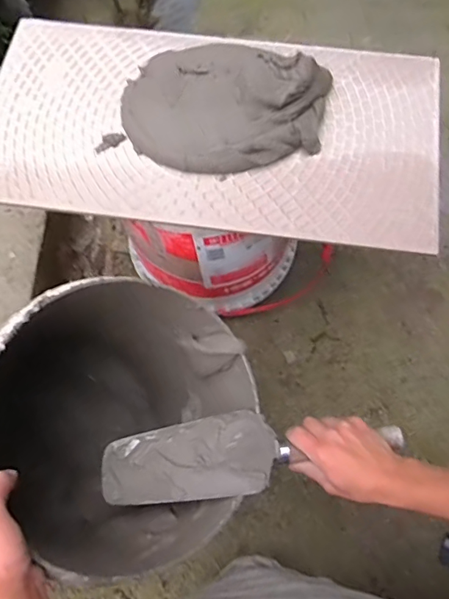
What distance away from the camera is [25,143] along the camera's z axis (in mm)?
608

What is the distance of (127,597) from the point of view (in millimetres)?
749

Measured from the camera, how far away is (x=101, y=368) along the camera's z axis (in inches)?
32.87

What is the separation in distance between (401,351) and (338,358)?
0.395 feet

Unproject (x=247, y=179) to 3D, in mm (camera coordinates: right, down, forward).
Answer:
(29, -150, 575)

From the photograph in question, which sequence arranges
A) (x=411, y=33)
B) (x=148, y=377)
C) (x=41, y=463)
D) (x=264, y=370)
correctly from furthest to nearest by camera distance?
(x=411, y=33) > (x=264, y=370) > (x=148, y=377) > (x=41, y=463)

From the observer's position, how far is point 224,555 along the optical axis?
0.771 m

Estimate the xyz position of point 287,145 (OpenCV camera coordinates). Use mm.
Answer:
(77, -190, 565)

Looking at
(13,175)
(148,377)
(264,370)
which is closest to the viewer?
(13,175)

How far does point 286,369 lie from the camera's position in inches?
33.85

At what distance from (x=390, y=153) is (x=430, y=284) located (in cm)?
41.0

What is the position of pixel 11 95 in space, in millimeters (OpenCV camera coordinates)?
(-287, -275, 635)

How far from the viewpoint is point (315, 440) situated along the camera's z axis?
0.563 metres

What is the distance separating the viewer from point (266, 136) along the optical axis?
21.94 inches

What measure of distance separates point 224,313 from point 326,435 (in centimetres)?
35.5

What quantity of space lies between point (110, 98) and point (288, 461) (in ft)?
1.750

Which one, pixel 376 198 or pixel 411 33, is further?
pixel 411 33

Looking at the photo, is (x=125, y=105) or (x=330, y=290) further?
(x=330, y=290)

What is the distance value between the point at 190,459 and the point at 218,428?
0.158 ft

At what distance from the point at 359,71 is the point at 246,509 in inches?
27.54

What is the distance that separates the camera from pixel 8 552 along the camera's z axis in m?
0.383

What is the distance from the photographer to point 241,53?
1.849ft

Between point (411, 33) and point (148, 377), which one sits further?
point (411, 33)
